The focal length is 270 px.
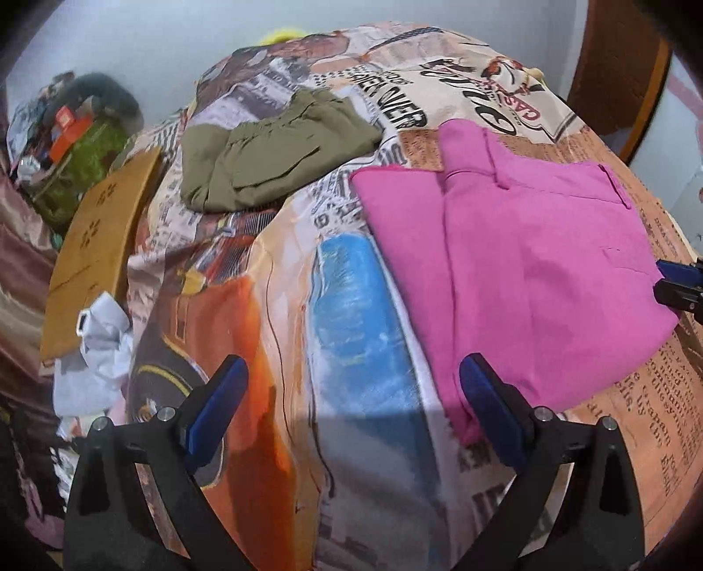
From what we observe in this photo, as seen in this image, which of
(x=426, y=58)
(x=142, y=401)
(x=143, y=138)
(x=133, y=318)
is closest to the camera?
(x=142, y=401)

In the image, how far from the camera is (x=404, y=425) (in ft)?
0.33

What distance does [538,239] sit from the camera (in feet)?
0.38

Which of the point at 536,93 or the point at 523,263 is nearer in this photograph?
the point at 523,263

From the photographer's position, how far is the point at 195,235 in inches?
11.12

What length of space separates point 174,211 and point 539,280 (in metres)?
0.38

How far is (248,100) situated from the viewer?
432 millimetres

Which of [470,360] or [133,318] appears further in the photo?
[133,318]

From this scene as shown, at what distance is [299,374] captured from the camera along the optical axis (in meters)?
0.14

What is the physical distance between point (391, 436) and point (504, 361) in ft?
0.19

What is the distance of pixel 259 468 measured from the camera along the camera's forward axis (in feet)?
0.41

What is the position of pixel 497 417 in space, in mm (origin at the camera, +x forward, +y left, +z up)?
(72, -48, -44)

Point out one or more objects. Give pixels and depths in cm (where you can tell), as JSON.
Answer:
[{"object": "printed bedspread", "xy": [281, 334], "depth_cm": 16.6}, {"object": "wooden board", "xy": [97, 250]}]

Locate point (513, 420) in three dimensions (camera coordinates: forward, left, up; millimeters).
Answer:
(64, -49, -42)

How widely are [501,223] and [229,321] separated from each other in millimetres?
216

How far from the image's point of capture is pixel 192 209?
29.1 centimetres

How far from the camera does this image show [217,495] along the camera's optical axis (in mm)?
119

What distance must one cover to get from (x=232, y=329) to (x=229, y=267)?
0.08 metres
